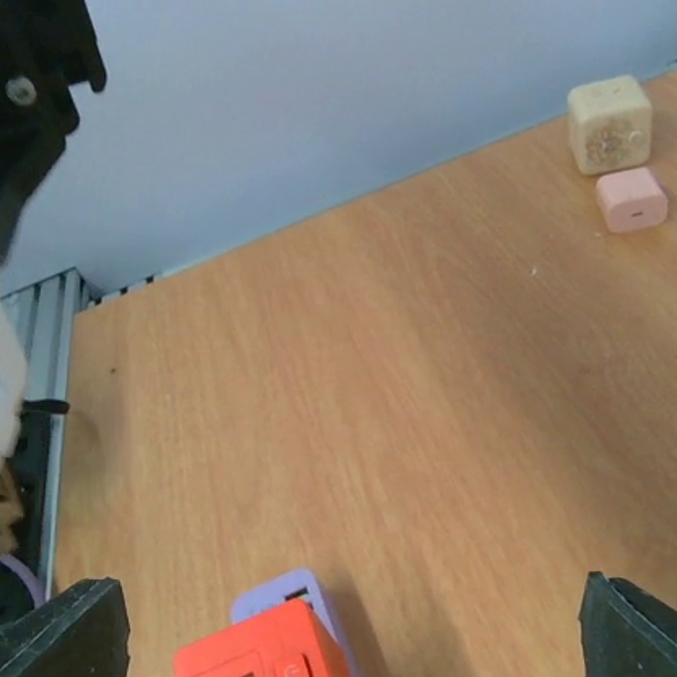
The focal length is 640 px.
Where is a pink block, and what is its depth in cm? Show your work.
Location: (632, 199)
Edge pixels: (625, 171), (640, 230)
Span in the image = √((640 - 625)² + (230 - 171)²) = 61 px
Real span ≈ 4.8 cm
Distance from the camera = focal length · real span / span in the image = 640 · 4.8 / 61 = 50.4 cm
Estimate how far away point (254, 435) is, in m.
0.455
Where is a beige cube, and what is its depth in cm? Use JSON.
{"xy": [609, 122], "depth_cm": 51.0}
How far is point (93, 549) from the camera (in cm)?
42.7
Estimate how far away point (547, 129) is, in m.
0.620
